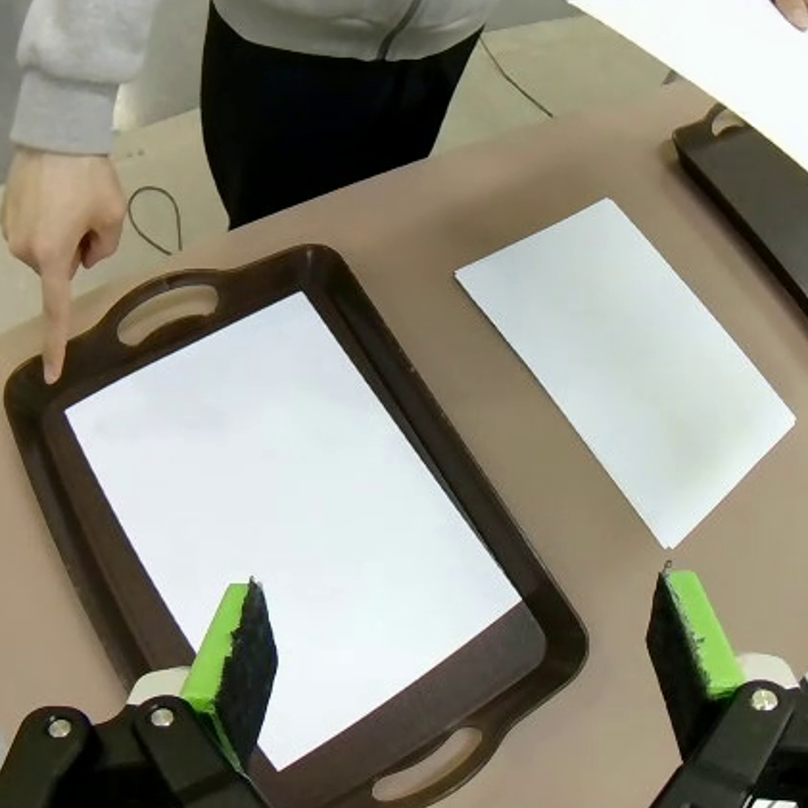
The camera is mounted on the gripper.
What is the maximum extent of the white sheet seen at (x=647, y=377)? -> 295 millimeters
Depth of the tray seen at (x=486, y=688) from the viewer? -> 451 millimeters
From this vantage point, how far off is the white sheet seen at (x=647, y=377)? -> 602 millimeters
